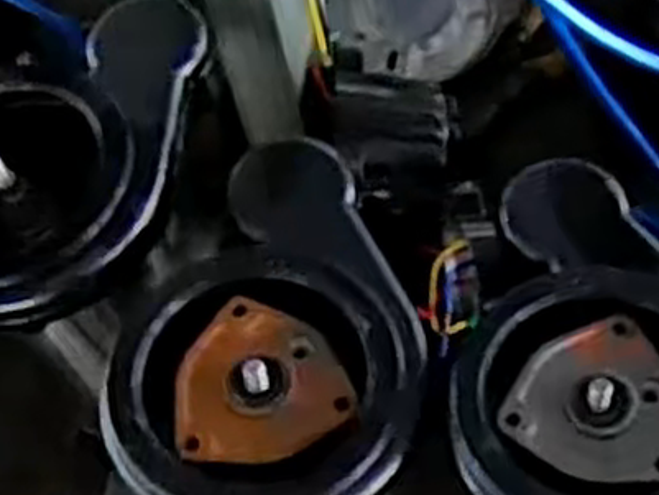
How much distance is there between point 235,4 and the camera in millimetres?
579

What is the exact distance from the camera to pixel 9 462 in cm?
63.6

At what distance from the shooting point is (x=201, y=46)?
0.546 metres

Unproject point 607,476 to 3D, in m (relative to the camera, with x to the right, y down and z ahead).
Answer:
(0.102, 0.084, 0.436)

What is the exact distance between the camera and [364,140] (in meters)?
0.628

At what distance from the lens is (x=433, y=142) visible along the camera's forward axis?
0.628m

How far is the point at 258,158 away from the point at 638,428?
0.624ft

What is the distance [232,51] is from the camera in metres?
0.612

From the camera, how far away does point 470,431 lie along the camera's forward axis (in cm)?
43.9

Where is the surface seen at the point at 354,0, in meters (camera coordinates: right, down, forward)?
(0.015, -0.141, 0.710)

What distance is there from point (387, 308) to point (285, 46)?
7.42 inches

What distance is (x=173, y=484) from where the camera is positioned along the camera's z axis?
449mm

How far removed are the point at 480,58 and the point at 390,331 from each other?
296 mm

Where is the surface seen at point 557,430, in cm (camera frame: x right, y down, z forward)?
(8.5, 6.8, 44.5)

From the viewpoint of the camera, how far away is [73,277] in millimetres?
505
